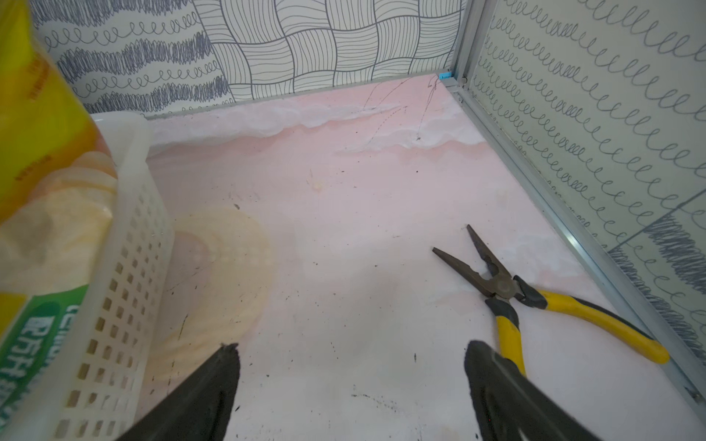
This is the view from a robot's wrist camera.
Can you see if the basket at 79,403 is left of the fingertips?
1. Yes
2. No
1
